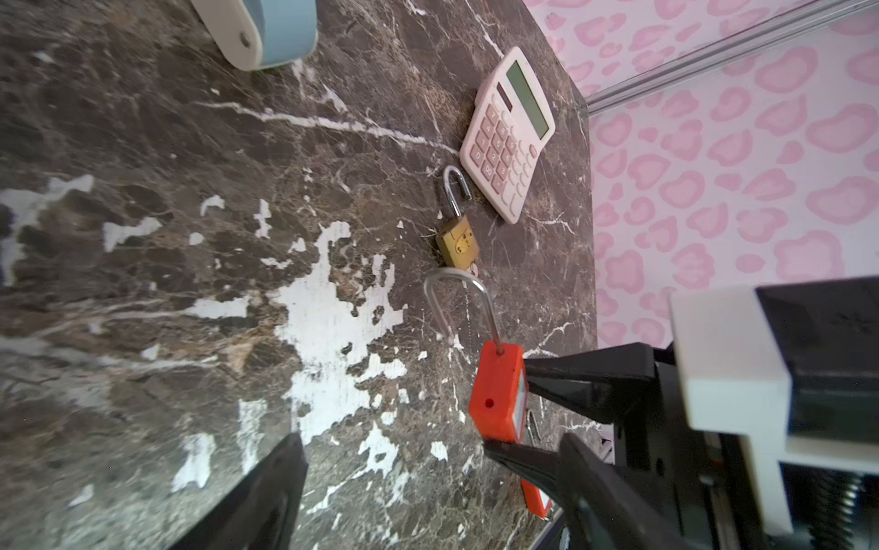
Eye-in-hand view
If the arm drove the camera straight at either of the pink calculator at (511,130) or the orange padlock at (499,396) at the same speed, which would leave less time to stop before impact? The orange padlock.
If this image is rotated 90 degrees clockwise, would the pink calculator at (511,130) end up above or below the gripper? Below.
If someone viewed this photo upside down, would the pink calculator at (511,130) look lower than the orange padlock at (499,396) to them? Yes.
